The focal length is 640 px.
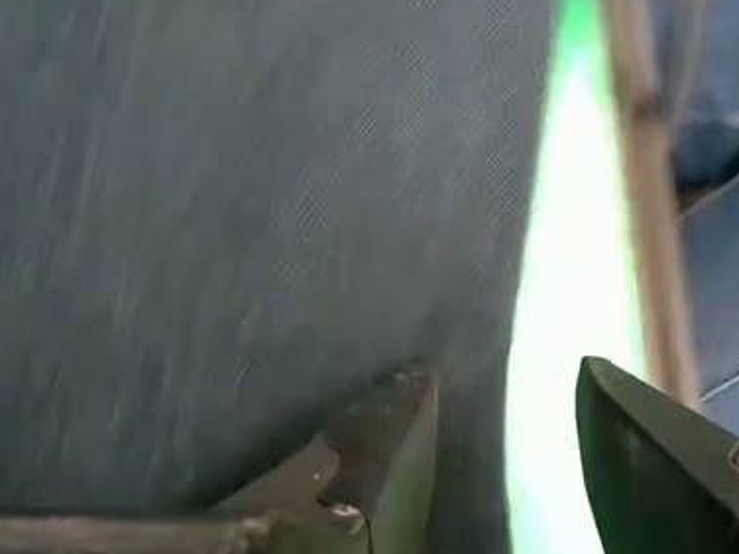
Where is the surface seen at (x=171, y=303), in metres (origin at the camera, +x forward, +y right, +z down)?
(0.105, -0.031, 0.004)

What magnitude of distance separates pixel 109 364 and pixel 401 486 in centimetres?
5.4

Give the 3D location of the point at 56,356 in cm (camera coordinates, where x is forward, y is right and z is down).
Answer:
(10.1, -4.7, 1.2)

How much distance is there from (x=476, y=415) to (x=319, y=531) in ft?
0.22

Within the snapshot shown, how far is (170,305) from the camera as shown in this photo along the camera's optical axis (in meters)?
0.10

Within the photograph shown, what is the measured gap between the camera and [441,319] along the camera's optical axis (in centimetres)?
11.2

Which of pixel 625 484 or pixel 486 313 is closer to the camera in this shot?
pixel 625 484

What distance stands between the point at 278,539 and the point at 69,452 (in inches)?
2.94

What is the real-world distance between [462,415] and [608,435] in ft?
0.10

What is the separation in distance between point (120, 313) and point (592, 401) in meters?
0.07

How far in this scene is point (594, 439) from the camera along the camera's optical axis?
89 millimetres

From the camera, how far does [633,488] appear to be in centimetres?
7.6

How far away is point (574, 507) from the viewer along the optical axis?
0.405 feet

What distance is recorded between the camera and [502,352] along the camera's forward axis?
11.2cm

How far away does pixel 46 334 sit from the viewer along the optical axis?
0.330ft

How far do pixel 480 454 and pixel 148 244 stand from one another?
6.5cm

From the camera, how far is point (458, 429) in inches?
4.22

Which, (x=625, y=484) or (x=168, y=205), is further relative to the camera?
(x=168, y=205)

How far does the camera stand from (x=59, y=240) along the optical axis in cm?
10.2

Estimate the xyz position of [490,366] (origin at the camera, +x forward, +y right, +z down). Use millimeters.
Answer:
(111, 21, 16)
